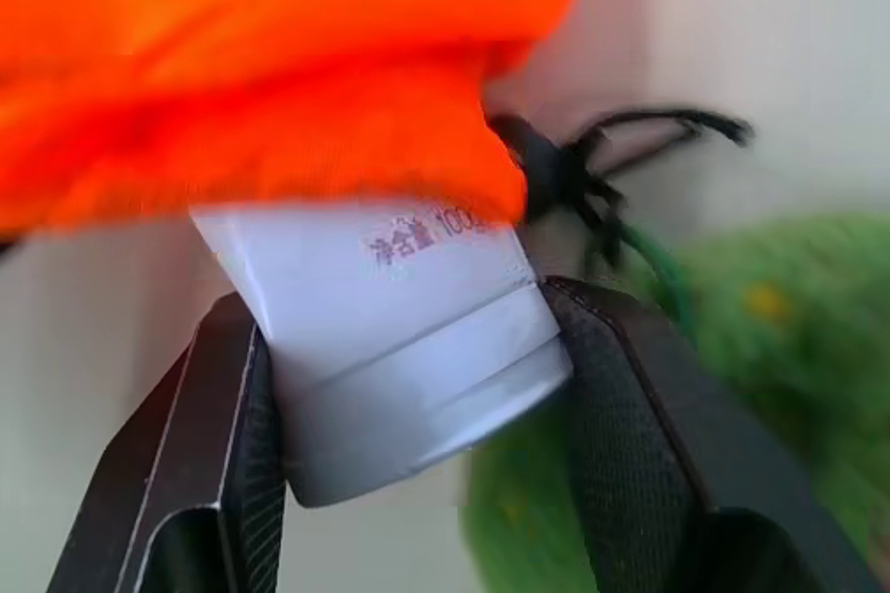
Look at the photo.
range to the white tube: 7.8cm
the white tube width, estimated: 3.3cm
